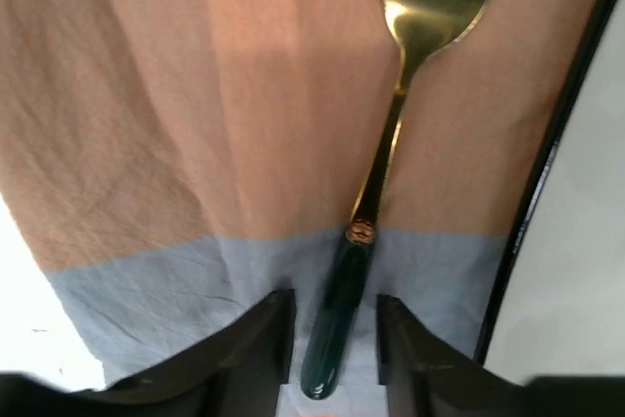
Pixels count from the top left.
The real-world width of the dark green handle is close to 1.1 centimeters.
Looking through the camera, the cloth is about 10.5 centimeters away.
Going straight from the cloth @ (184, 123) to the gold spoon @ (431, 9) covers 6.0 centimeters.
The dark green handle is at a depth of 13.4 centimeters.
